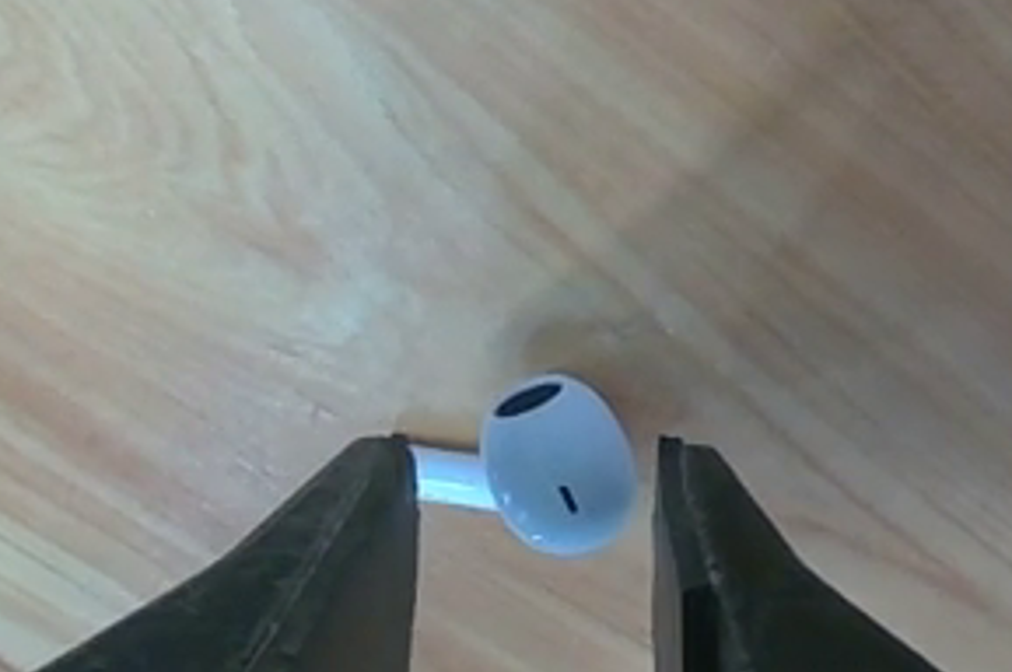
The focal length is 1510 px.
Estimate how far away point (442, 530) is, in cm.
18.0
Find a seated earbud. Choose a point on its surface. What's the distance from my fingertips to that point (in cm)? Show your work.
Where the fingertips would meet: at (512, 482), depth ≈ 14.9 cm
Seated earbud: at (551, 474), depth ≈ 15.6 cm
Ahead = object depth − fingertip depth = 15.6 − 14.9 = 0.7 cm
Right of the fingertips ≈ 0.4 cm
Down from the fingertips ≈ 0.0 cm
Straight-line distance = √(ahead² + right² + down²) = √(0.7² + 0.4² + 0.0²) = 0.8 cm
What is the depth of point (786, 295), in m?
0.147
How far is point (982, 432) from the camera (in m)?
0.151
